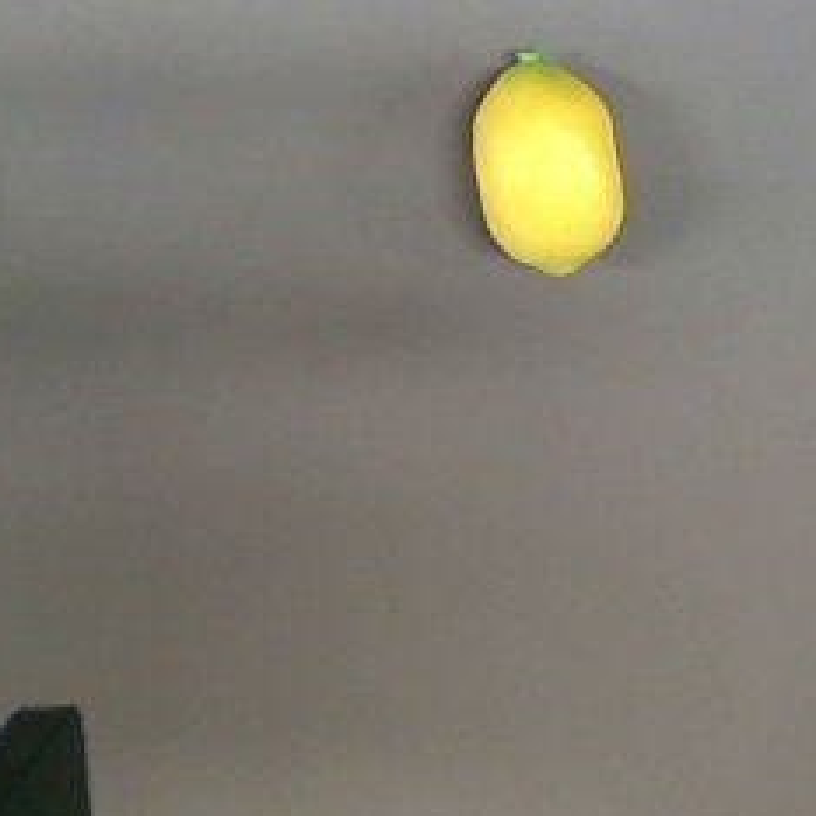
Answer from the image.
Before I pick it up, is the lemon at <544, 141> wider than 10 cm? No.
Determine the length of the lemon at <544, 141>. 9.4 cm.
